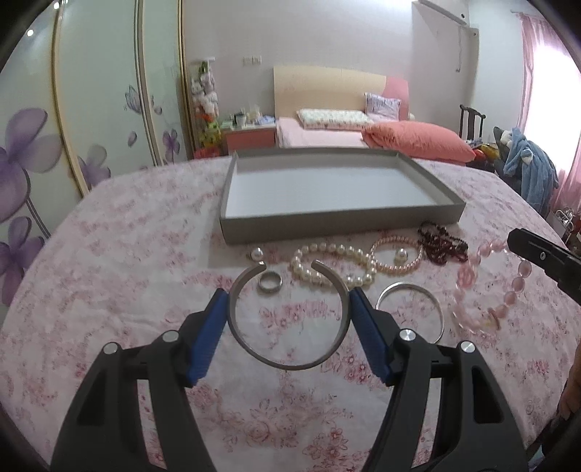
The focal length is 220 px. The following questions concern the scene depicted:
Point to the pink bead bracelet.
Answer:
(483, 287)

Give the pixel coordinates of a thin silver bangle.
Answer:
(410,312)

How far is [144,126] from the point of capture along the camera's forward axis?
1122 mm

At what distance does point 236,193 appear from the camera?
1.037 feet

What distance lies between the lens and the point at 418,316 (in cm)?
16.3

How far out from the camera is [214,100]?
5.629 feet

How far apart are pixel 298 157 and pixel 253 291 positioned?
0.277m

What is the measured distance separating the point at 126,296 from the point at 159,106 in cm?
171.7

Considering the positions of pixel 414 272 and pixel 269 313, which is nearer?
pixel 269 313

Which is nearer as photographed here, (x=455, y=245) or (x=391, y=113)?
(x=455, y=245)

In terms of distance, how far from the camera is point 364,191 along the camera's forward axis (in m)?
0.322

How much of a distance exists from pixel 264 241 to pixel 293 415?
0.559 feet

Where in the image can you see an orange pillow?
[418, 140]

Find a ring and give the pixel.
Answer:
[269,283]

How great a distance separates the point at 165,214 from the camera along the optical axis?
28.2 centimetres

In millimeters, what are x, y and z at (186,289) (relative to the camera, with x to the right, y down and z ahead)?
(-96, 49, 187)

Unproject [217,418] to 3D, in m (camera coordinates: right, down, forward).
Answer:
(-0.048, 0.120, 0.105)

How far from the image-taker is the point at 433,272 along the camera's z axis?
0.653ft

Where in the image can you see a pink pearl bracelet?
(396,254)

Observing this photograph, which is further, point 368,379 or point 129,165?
point 129,165

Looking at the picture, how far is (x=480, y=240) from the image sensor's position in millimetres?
235

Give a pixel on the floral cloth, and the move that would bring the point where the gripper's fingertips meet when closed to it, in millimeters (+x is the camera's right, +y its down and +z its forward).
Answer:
(127, 254), offset (-198, -13, 89)

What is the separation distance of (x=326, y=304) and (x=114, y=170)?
1249mm
